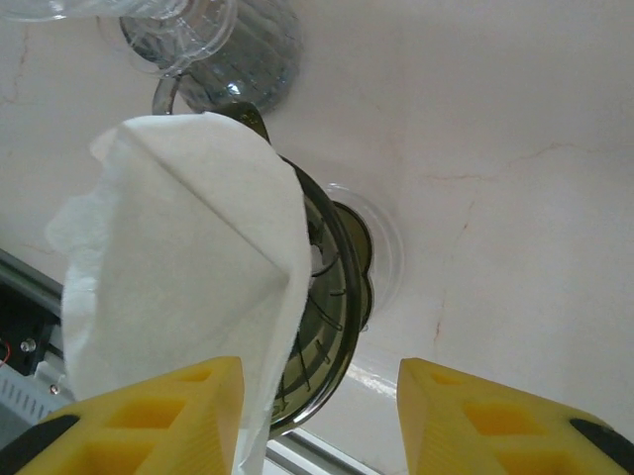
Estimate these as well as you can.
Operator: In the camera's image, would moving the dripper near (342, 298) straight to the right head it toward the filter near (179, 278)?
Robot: no
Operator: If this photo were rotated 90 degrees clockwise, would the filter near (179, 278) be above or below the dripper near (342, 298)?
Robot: above
